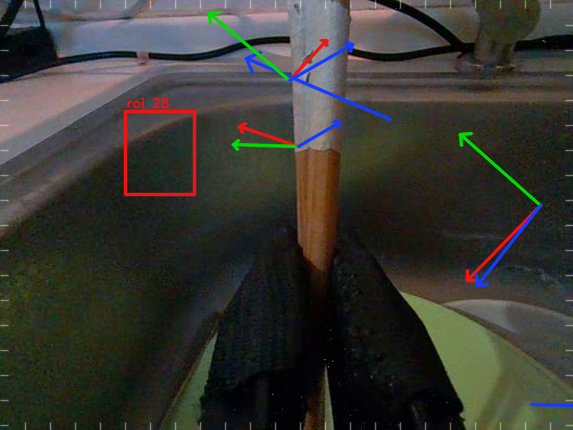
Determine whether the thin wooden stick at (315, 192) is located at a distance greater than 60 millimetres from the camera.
Yes
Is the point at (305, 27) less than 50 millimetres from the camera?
No
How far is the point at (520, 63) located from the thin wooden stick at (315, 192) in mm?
282 millimetres
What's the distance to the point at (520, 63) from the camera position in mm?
271 millimetres
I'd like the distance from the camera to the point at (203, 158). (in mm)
252 millimetres
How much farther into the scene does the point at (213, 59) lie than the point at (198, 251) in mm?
56 millimetres
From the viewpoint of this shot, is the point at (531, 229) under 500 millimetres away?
Yes
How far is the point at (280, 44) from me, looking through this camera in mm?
328 millimetres
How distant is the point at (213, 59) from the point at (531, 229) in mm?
315 millimetres
